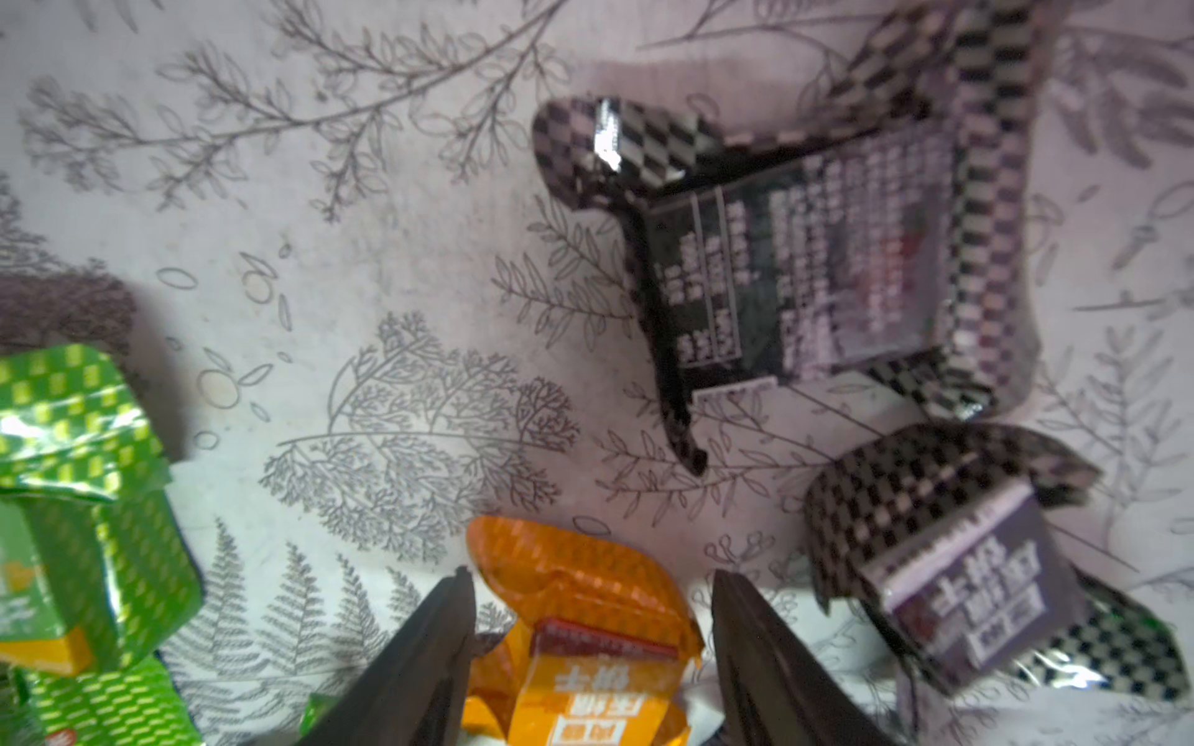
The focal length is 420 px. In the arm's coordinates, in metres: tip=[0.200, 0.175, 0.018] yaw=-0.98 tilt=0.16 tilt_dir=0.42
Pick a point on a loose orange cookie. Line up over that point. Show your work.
Loose orange cookie: pixel (582, 647)
Where the gripper would land: (591, 604)
Error right in the image ~ -0.002 m
Error up in the image ~ 0.000 m
Image right, in the arm's axes = (cos(yaw), sin(yaw)) = (cos(-0.98), sin(-0.98)) = (0.557, -0.830)
Image up, in the arm's axes = (-sin(yaw), cos(yaw)) = (0.830, 0.557)
Move = error right * image right + error up * image up = -0.002 * (0.557, -0.830) + 0.000 * (0.830, 0.557) = (-0.001, 0.002) m
Goal = tip + move = (0.200, 0.175) + (-0.001, 0.002) = (0.199, 0.177) m
Distance to move = sqrt((-0.001)**2 + 0.002**2) = 0.002 m
Lined up before the move (within 0.02 m)? 0.002 < 0.02, so yes
